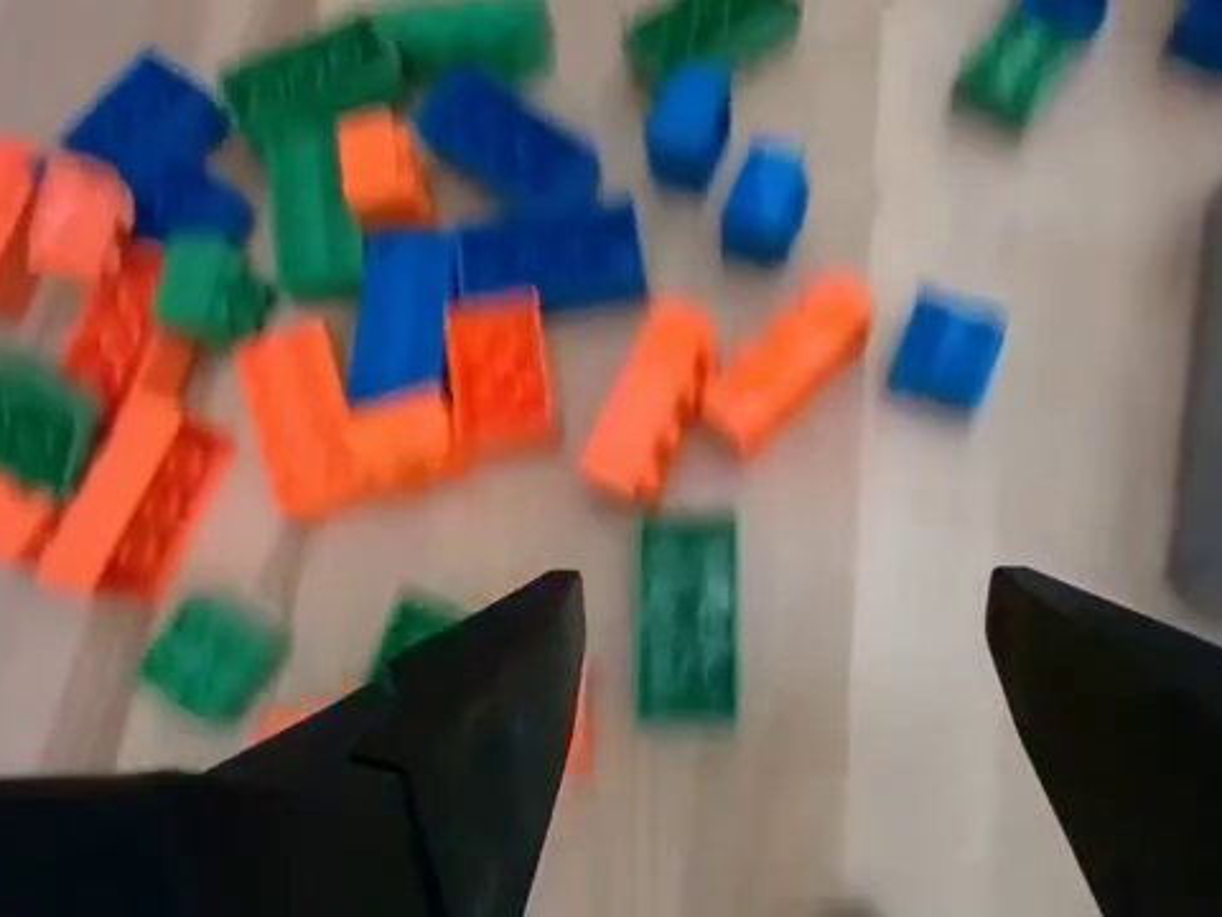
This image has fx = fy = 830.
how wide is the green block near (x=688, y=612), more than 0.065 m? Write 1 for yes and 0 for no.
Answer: 0
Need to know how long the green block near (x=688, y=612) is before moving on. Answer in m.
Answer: 0.064 m, roughly.
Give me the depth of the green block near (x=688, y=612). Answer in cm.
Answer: Depth: 25.2 cm.
